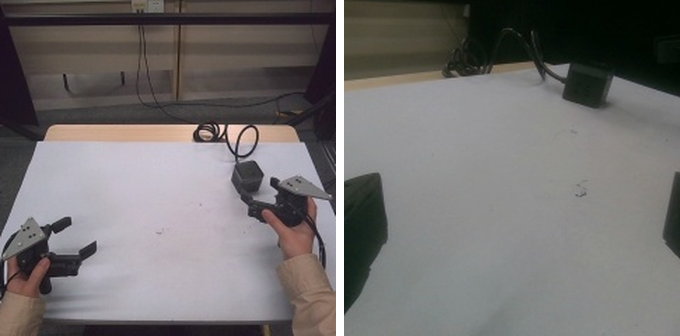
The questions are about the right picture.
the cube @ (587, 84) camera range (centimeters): 45
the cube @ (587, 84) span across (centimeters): 6
